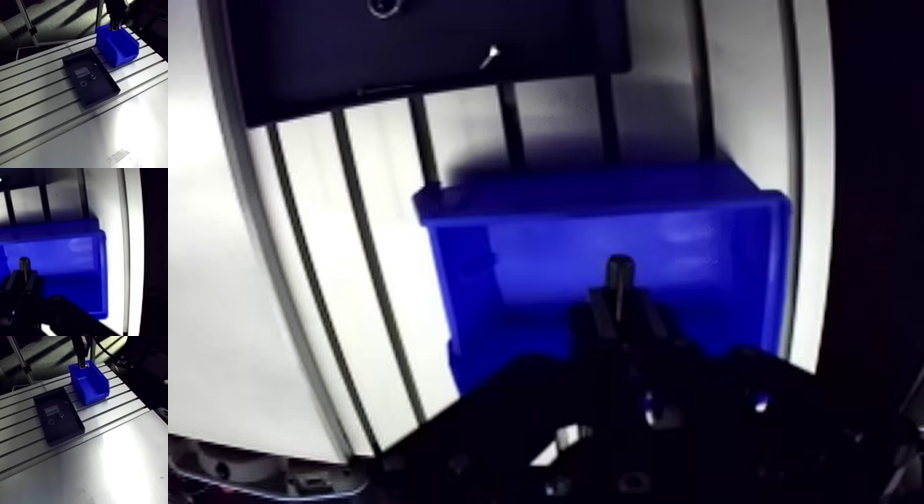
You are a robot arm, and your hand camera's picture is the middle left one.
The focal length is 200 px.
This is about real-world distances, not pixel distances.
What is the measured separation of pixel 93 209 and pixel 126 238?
6.0cm

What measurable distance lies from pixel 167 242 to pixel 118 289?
3.302ft

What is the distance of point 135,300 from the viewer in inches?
11.64

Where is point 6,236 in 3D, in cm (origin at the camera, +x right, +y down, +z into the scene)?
(-8.5, -1.7, 20.9)

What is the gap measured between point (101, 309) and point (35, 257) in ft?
0.39

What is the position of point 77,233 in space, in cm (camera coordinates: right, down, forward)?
(-0.6, -1.8, 19.1)

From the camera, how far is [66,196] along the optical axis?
24.7 cm

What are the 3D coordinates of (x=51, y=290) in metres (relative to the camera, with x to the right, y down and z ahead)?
(-0.044, 0.053, 0.271)

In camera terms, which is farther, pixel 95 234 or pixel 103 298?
pixel 103 298

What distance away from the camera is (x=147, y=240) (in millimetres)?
1180

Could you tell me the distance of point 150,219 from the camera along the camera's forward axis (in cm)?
112.4

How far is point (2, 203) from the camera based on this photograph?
253mm

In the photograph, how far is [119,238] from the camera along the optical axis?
0.26 m

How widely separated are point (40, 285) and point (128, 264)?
164 mm

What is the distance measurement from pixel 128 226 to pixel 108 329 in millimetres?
187

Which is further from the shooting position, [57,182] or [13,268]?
[13,268]

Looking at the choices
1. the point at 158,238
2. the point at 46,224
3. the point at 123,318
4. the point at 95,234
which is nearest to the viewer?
the point at 95,234

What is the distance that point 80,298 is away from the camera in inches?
9.92

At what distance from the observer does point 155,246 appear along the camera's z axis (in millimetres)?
1189

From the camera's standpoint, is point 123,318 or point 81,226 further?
point 123,318

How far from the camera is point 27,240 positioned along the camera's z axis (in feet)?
0.64

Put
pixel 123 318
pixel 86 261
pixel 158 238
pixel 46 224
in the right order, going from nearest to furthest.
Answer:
1. pixel 46 224
2. pixel 86 261
3. pixel 123 318
4. pixel 158 238

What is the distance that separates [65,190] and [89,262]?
10.1cm
